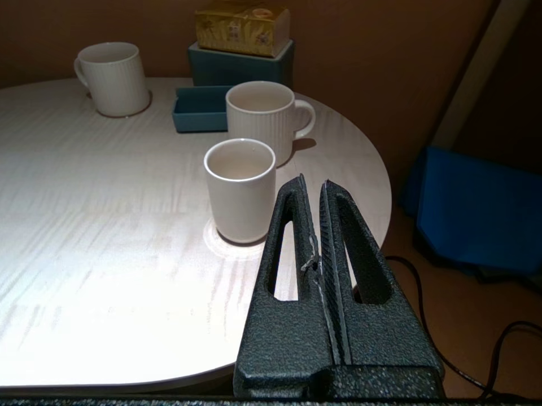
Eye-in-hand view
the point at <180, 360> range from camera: 31.7 cm.
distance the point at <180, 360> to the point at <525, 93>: 76.9 cm.
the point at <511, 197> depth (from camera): 69.8 cm.
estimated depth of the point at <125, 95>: 60.7 cm.
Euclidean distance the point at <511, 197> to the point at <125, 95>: 75.0 cm.
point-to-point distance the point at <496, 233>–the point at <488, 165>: 15.5 cm.
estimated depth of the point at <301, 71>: 73.3 cm.
